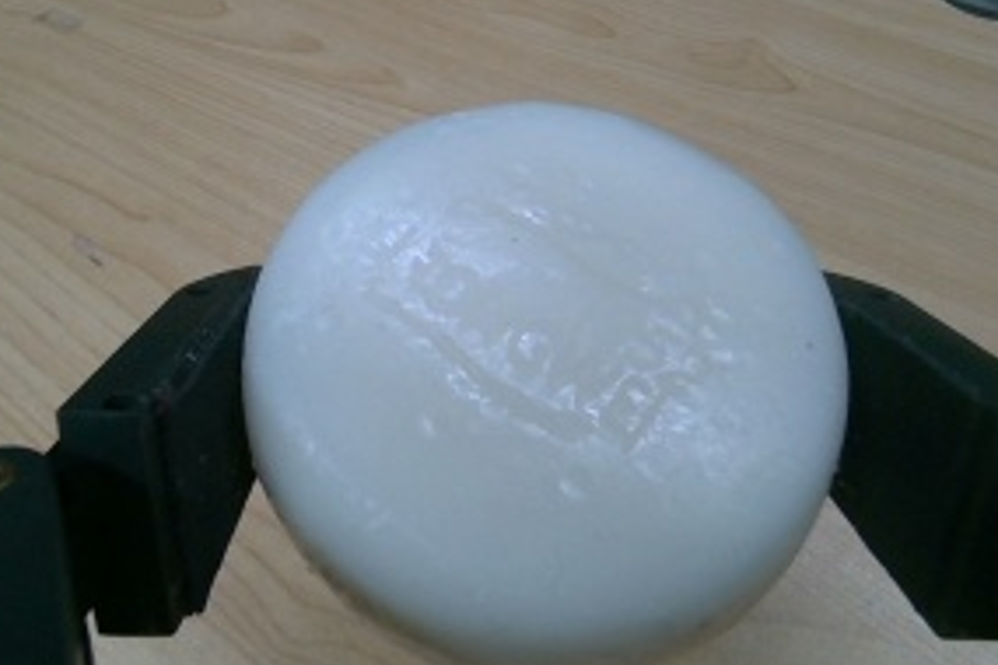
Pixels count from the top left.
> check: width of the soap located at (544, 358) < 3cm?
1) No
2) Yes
1) No
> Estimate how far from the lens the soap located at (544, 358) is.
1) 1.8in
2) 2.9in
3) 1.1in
2) 2.9in
